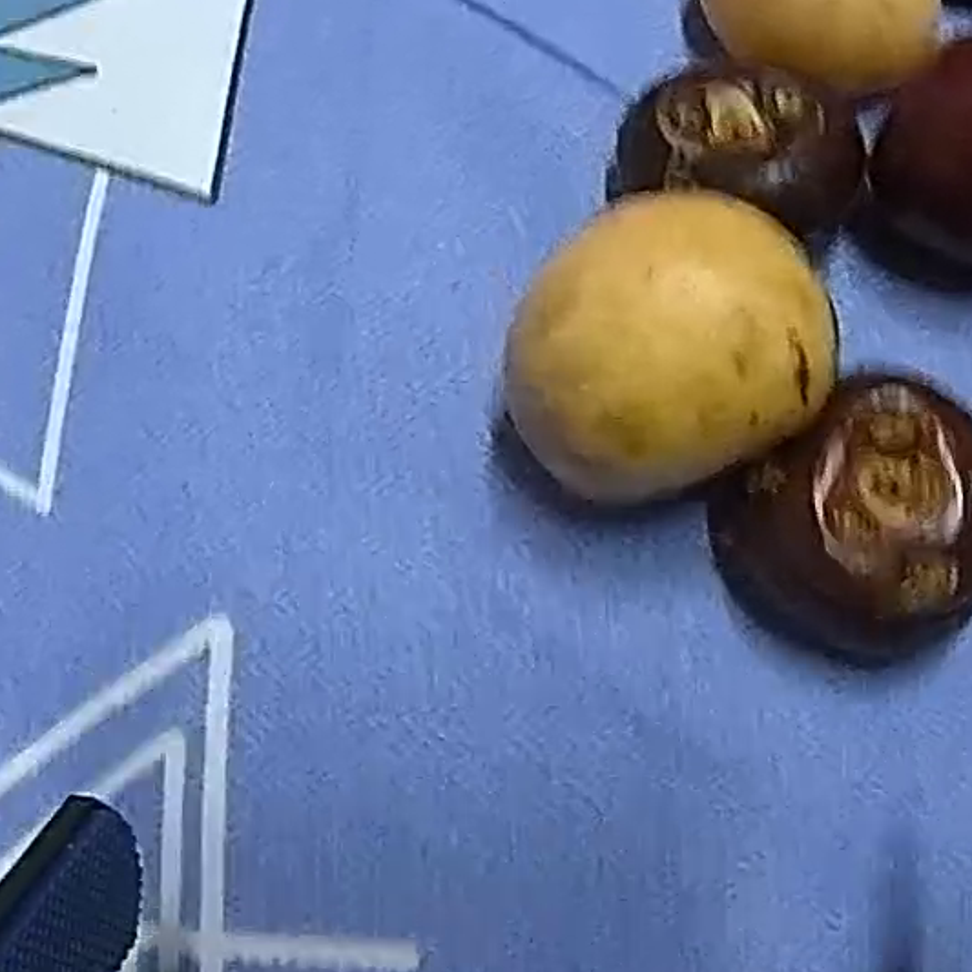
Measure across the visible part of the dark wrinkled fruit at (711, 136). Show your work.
True size ≈ 4.0 cm
Endpoints: (623, 117), (864, 170)
Size in pixels = √((864 − 623)² + (170 − 117)²) = 247 px
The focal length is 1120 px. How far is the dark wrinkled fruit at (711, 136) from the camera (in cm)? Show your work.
Distance = focal length × true size ÷ size in pixels = 1120 × 4.0 ÷ 247 = 18.1 cm
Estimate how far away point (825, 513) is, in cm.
15.3
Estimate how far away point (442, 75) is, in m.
0.200
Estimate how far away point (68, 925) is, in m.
0.095
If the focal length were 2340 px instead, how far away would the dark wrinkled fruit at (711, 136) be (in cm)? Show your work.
Distance = focal length × true size ÷ size in pixels = 2340 × 4.0 ÷ 247 = 37.9 cm
